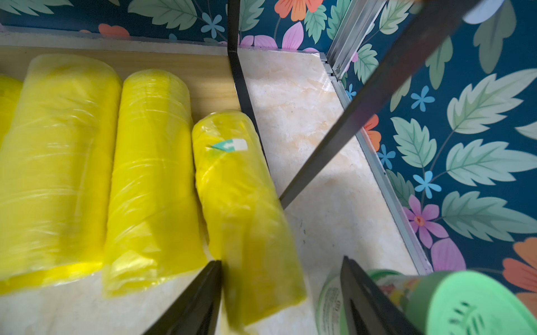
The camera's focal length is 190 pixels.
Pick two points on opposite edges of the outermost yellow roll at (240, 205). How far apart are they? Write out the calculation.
Physical span ≈ 12.2 cm
Edge pixels: (216, 113), (270, 314)
Span in the image = √((270 − 216)² + (314 − 113)²) = 208 px
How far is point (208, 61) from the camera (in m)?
0.244
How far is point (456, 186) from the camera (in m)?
0.215
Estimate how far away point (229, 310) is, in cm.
8.5
